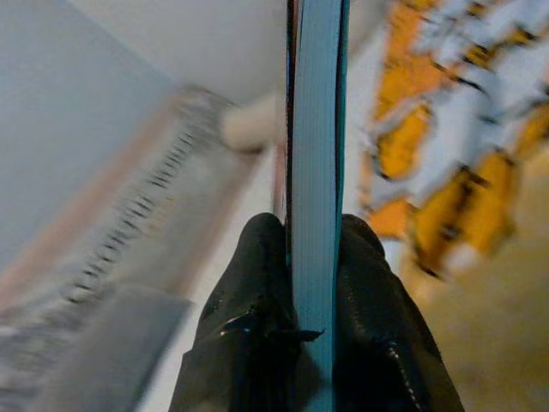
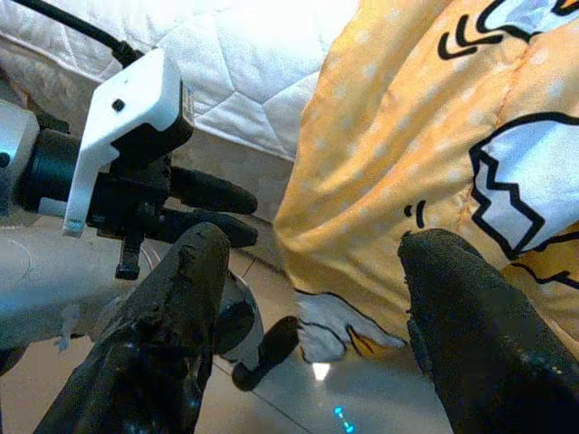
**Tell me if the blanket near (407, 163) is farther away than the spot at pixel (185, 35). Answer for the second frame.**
no

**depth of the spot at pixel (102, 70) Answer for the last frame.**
20.4 inches

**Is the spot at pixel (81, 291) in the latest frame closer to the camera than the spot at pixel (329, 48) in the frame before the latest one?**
no

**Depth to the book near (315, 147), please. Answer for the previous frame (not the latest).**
2.6 inches

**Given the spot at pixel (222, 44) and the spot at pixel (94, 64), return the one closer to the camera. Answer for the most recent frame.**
the spot at pixel (222, 44)

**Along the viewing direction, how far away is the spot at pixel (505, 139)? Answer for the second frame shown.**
9.3 inches

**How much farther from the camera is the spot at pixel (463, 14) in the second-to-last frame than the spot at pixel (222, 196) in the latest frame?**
6.9 inches

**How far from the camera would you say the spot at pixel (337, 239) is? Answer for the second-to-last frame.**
2.6 inches

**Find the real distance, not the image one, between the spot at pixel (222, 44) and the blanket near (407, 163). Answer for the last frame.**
9.4 inches

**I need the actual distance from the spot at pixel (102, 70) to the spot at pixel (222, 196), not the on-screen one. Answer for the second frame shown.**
14.6 inches

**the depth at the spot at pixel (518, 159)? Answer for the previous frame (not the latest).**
9.4 inches

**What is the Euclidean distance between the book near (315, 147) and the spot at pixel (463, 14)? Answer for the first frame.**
20.4 inches

